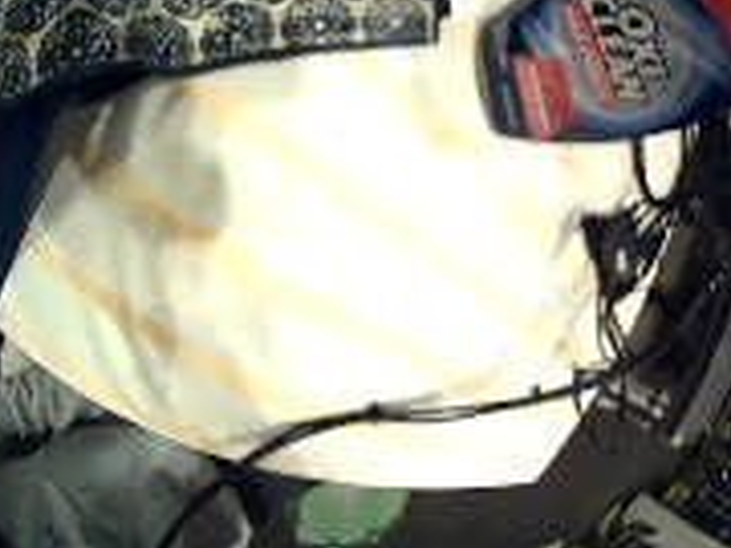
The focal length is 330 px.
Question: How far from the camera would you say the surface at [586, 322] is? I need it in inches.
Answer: Close to 11.1 inches.

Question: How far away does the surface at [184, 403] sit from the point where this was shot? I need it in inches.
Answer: The depth is 7.8 inches.

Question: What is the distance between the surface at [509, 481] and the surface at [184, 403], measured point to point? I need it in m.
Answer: My estimate is 0.350 metres.

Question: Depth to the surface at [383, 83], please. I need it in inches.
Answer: Roughly 6.8 inches.

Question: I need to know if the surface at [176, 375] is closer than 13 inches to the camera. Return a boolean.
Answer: true

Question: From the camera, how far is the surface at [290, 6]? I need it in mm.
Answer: Roughly 140 millimetres.

